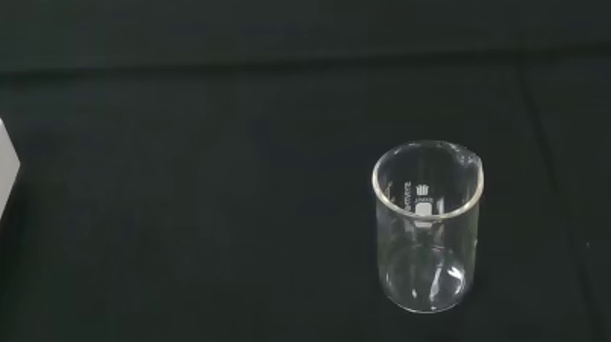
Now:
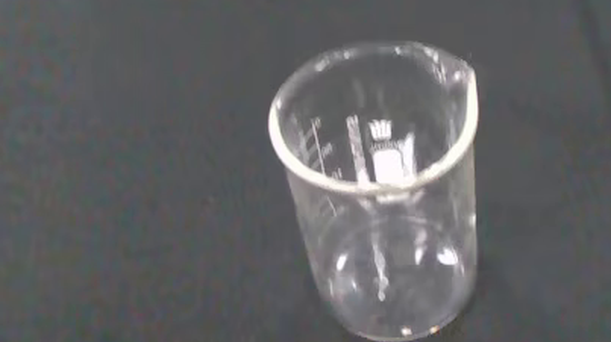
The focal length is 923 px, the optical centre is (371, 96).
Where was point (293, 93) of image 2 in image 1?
[384, 163]
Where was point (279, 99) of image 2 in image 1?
[378, 165]
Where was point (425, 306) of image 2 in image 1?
[445, 291]
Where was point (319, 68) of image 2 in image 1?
[396, 152]
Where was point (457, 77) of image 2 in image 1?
[470, 162]
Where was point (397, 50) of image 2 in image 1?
[438, 145]
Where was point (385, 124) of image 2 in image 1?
[425, 188]
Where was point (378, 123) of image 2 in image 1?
[421, 186]
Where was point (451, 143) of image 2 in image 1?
[467, 198]
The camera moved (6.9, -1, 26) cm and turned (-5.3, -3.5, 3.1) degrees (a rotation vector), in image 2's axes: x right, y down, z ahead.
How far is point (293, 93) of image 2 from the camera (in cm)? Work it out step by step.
Same point in image 1: (384, 163)
Lens distortion: small
Without the rotation = (384, 163) rotated by (5.3, 3.5, -3.1) degrees = (442, 75)
Disparity in x = 442 - 293 = 149 px
Pixels from centre = 442 - 371 = 71 px
Depth = (focal length * move right - pixels from centre * move ahead) / disparity = (923 * 6.9 - 71 * 26) / 149 = (6368.7 - 1846) / 149 = 4522.7 / 149 = 30.4 cm
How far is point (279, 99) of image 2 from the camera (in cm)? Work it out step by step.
Same point in image 1: (378, 165)
Lens distortion: small
Without the rotation = (378, 165) rotated by (5.3, 3.5, -3.1) degrees = (436, 78)
Disparity in x = 436 - 279 = 157 px
Pixels from centre = 436 - 371 = 65 px
Depth = (focal length * move right - pixels from centre * move ahead) / disparity = (923 * 6.9 - 65 * 26) / 157 = (6368.7 - 1690) / 157 = 4678.7 / 157 = 29.8 cm
